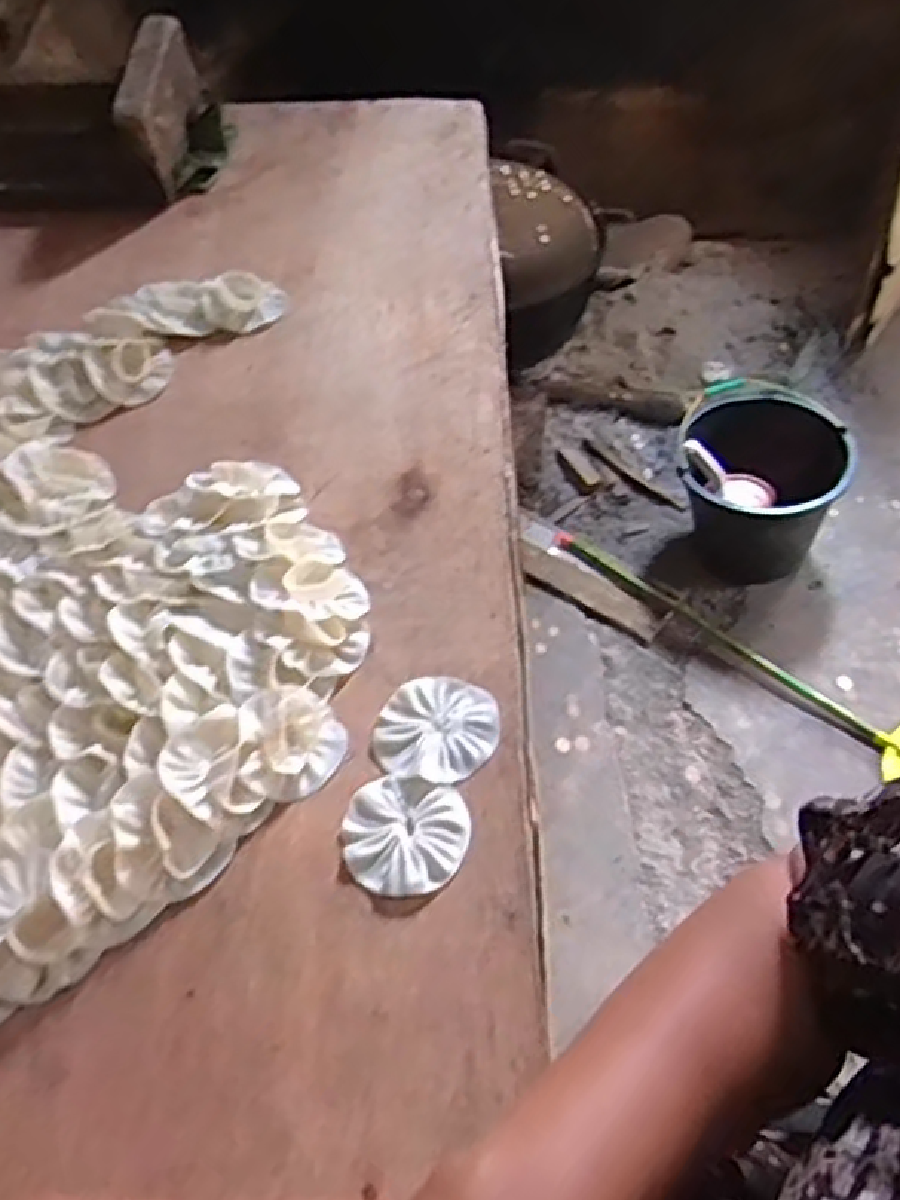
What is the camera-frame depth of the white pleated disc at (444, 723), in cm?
64.1
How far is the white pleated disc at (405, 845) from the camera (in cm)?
59.5
